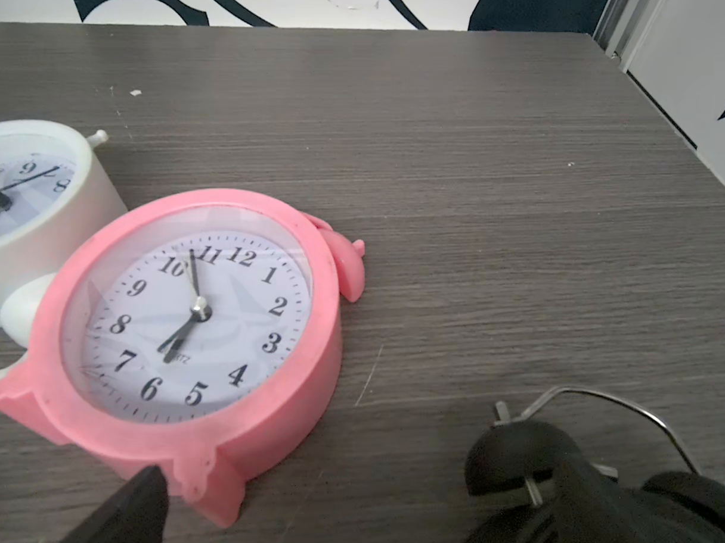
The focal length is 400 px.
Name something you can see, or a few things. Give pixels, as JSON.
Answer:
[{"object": "black bell-topped clock", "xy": [519, 455]}]

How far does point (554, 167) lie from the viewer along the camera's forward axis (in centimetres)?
26.4

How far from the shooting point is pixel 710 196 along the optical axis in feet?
0.83

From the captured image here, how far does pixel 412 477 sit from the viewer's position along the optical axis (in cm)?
15.3

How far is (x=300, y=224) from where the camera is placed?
16.3 centimetres

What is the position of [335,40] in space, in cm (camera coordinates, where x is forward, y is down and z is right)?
(36.2, -20.1, -2.5)

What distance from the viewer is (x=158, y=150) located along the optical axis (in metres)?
0.26

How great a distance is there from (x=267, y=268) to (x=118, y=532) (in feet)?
0.32

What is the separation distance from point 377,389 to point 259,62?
284 millimetres

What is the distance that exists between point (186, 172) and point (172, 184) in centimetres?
1.2

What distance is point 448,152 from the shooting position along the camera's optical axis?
10.57 inches

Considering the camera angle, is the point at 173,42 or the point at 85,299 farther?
the point at 173,42

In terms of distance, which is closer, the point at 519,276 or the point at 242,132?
the point at 519,276

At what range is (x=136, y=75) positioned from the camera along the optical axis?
314 mm

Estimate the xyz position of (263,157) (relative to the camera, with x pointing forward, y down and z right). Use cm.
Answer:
(25.8, -7.0, -6.4)

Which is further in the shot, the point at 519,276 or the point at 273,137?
the point at 273,137

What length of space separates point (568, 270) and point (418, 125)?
14.2 cm

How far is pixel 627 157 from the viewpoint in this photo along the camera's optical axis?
0.901 ft
